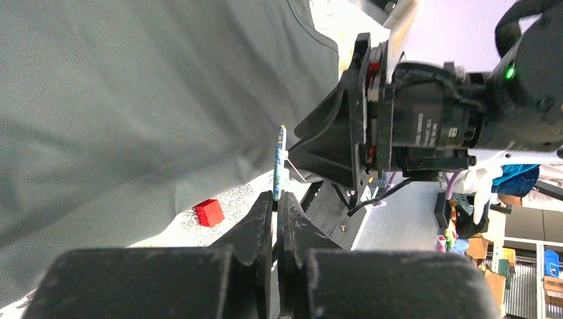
**How far from the camera would you say the spot at (x=427, y=59) is? Tell me briefly.**
The camera is 0.629 m from the spot at (x=427, y=59).

**I want the one farther from the camera, the spot at (x=345, y=15) or the spot at (x=91, y=231). Tell me briefly.**
That's the spot at (x=345, y=15).

**Is the spot at (x=518, y=258) at a shallower depth than the spot at (x=49, y=251)?**
no

**Please report the distance between the lens and the spot at (x=410, y=171). Tell me briefly.**
Around 0.391 m.

